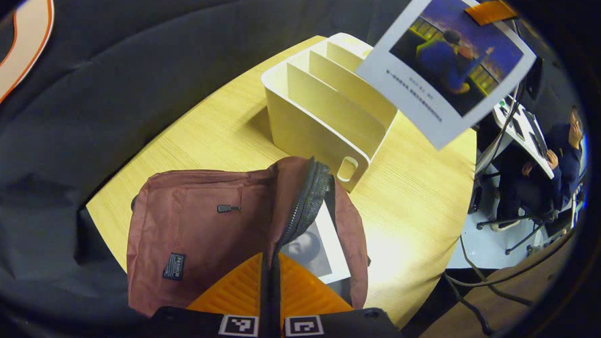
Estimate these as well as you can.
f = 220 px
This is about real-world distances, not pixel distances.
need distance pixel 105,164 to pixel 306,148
Approximately 44.8 cm.
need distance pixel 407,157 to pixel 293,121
Approximately 32.2 cm.
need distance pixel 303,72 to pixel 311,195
Approximately 30.5 cm.
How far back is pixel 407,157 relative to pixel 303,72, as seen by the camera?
by 13.5 cm
